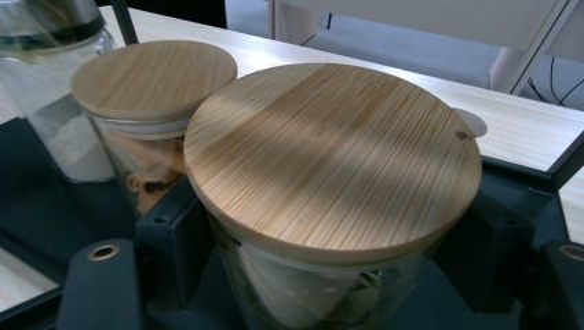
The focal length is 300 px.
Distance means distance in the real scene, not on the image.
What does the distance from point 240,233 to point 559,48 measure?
196.9 centimetres

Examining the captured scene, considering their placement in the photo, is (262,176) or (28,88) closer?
(262,176)

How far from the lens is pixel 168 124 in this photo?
145 millimetres

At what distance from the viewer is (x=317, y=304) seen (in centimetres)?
7.1

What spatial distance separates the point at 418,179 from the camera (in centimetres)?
7.0

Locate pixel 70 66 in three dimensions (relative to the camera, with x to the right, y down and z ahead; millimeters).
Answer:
(-141, -63, 189)

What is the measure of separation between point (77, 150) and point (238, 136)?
8.28 inches

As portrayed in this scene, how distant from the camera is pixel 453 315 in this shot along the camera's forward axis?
0.614ft

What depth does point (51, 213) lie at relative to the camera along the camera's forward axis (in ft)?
0.73

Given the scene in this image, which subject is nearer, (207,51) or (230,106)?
(230,106)

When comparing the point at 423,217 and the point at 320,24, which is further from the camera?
the point at 320,24

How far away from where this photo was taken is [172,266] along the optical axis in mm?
71

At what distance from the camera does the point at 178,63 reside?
173 mm

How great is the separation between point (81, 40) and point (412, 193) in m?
0.22

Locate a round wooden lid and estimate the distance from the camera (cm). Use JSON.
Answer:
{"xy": [332, 158], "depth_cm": 7.4}

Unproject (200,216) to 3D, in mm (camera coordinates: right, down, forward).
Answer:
(-25, 14, 82)

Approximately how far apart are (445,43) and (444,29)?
959 mm

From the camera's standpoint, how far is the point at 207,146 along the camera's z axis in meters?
0.08

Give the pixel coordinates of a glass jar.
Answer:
(324, 289)
